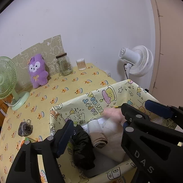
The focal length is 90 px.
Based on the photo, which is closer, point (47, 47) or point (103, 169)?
point (103, 169)

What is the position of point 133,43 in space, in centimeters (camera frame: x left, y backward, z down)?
(-40.9, -70.2, -50.0)

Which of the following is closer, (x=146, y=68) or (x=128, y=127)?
(x=128, y=127)

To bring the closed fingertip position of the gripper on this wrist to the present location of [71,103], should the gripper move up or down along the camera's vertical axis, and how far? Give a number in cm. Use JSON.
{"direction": "up", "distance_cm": 2.2}

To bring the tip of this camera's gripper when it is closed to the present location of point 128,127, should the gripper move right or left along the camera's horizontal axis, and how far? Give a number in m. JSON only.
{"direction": "right", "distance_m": 0.020}

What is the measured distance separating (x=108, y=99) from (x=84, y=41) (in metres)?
0.554

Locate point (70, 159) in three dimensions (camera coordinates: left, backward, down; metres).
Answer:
(0.036, -0.107, 0.108)

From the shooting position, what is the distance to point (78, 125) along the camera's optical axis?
0.188m

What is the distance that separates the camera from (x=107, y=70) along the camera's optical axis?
773mm

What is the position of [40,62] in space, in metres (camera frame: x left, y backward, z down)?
(0.332, -0.468, -0.194)

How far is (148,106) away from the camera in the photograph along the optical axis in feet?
0.412

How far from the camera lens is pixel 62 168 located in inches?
2.87

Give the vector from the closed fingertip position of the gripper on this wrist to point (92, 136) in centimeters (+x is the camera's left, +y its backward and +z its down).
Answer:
(0.7, -1.4, 3.5)

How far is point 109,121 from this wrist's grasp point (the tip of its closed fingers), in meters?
0.057

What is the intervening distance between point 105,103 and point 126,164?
0.468ft

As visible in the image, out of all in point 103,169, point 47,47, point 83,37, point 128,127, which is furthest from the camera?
point 83,37

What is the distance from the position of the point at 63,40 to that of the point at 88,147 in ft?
2.065

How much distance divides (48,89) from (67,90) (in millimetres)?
141

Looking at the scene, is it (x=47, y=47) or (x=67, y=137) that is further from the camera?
(x=47, y=47)

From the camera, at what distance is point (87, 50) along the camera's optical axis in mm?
618

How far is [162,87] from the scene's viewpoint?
0.880 metres

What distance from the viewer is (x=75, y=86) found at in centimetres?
40.1

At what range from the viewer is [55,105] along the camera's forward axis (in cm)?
32.7

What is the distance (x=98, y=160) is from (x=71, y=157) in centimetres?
6.5

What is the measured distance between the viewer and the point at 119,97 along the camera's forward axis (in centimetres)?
20.4

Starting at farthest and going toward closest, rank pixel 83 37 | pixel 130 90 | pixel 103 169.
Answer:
pixel 83 37 → pixel 130 90 → pixel 103 169

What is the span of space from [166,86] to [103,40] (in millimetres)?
943
